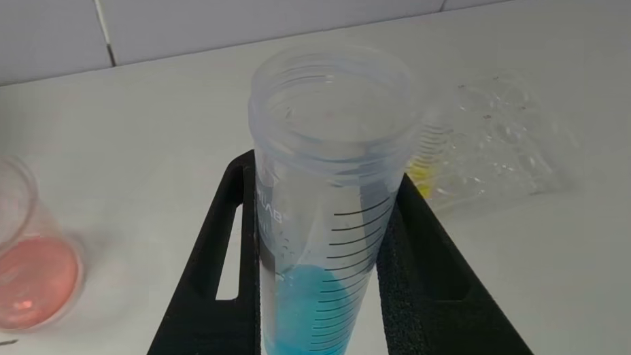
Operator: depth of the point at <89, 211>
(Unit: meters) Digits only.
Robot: 0.347
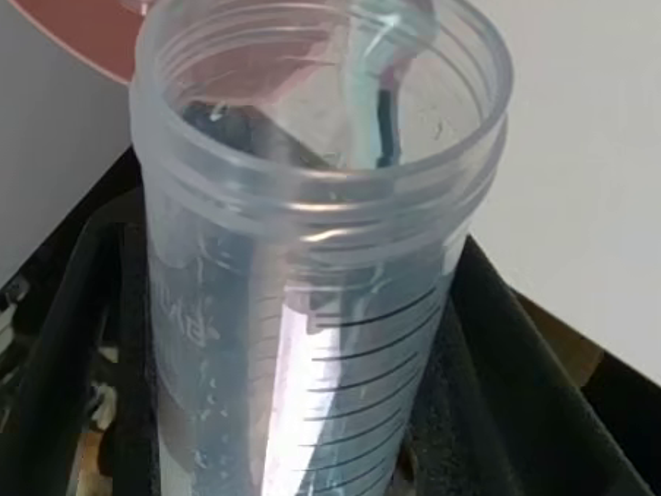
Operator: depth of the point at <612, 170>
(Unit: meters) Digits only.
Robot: 0.325
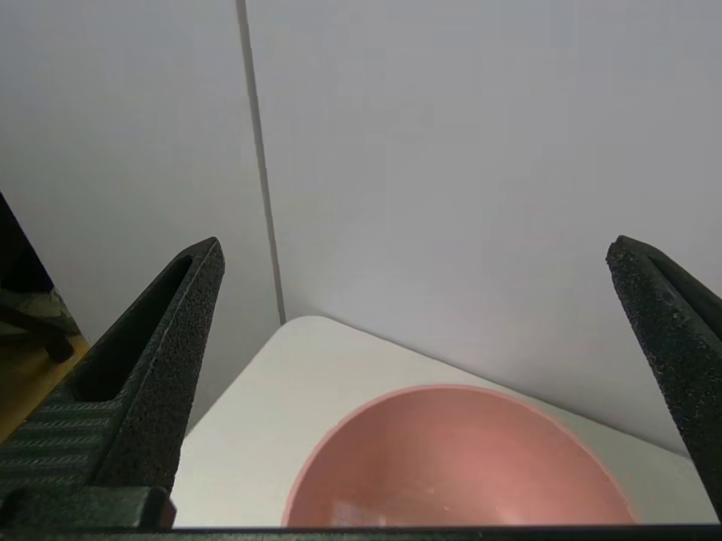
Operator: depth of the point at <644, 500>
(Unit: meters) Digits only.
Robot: 0.283
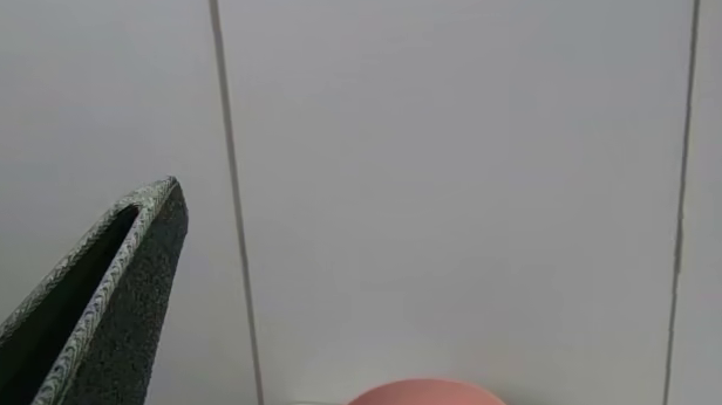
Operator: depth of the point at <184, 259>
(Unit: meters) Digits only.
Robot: 0.749
